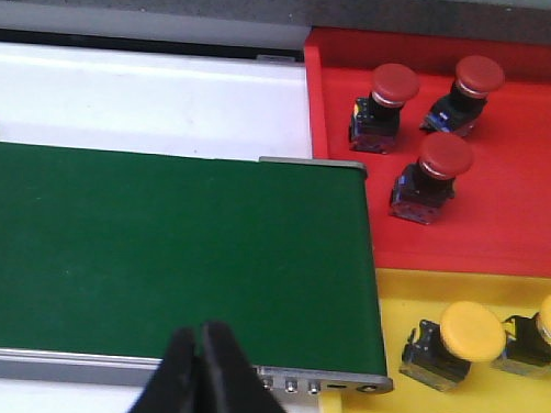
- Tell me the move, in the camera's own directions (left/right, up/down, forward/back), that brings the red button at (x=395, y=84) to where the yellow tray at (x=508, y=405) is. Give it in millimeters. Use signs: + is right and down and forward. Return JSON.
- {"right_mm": 59, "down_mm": 233, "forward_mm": -50}
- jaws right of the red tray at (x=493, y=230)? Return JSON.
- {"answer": false}
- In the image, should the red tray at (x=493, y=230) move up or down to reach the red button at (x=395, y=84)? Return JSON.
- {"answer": "up"}
